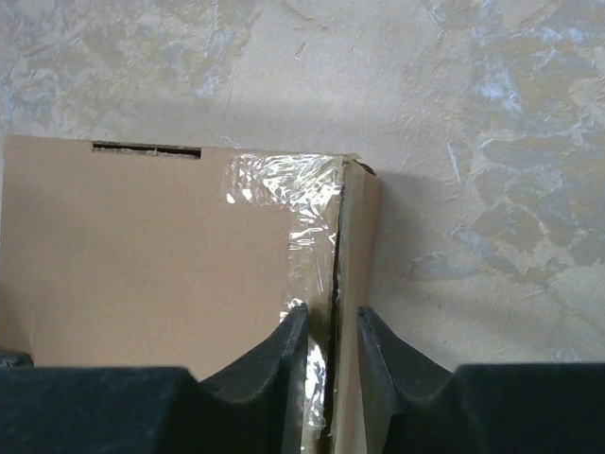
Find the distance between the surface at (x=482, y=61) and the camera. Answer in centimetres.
About 18.7 cm
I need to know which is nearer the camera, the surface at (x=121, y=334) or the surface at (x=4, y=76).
The surface at (x=121, y=334)
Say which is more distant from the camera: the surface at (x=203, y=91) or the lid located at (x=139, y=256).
The surface at (x=203, y=91)
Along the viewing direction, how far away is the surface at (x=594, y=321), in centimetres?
About 16.9 cm
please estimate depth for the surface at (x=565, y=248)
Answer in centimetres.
About 17.3 cm
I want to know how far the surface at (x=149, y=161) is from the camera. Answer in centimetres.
About 18.3 cm
